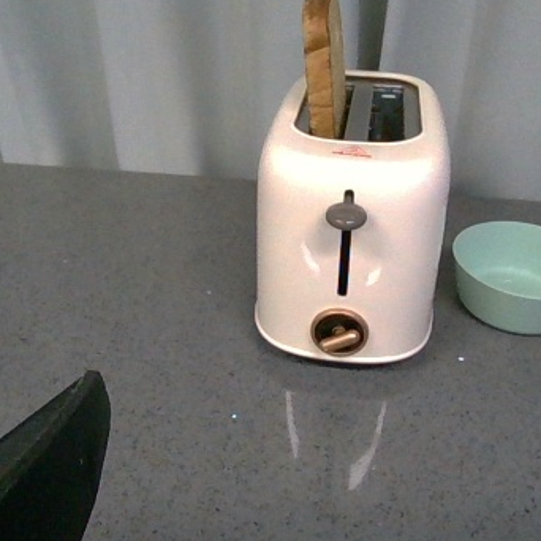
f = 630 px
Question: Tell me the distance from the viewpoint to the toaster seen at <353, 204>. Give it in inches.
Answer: 14.6 in

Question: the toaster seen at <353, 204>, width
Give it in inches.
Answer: 4.7 in

